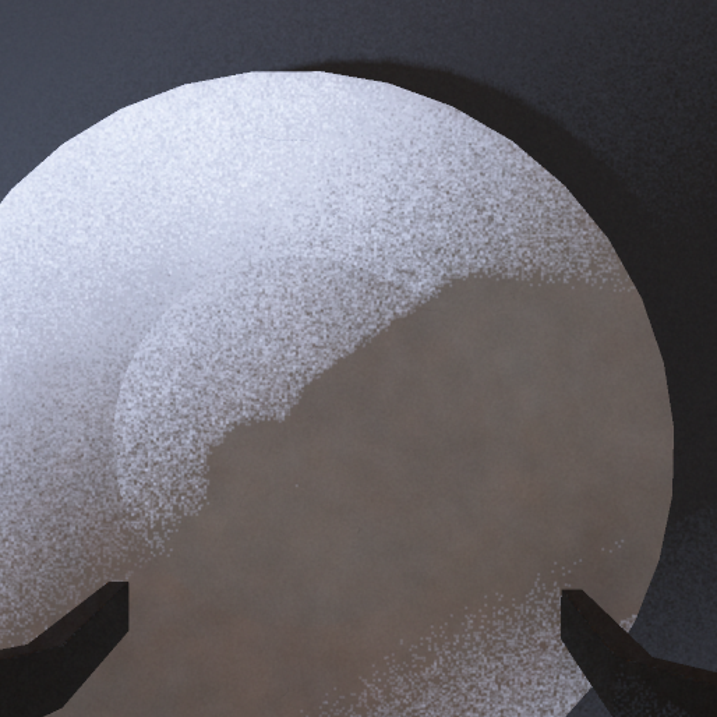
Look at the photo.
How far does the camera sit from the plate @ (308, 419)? 0.124 m
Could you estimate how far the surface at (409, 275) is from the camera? 0.121 m
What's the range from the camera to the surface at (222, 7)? 0.124 m
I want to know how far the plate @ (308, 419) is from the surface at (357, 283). 0.036 m
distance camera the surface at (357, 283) 0.123 m
